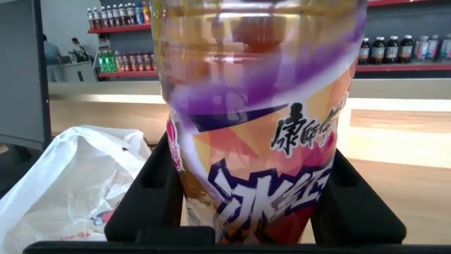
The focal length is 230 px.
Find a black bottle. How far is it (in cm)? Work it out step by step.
Pixel: (378, 53)
Edge pixels: (376, 63), (380, 37)
Size in the image = sqrt((380 - 376)**2 + (63 - 37)**2) = 26 px
Actual size ~ 17.2 cm
Depth = focal length * actual size / size in the image = 230 * 17.2 / 26 = 152.2 cm
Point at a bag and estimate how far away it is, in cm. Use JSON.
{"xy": [58, 204], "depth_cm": 38.2}
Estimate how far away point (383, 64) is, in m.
1.453
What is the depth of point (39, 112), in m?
0.423
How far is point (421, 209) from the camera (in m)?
0.329
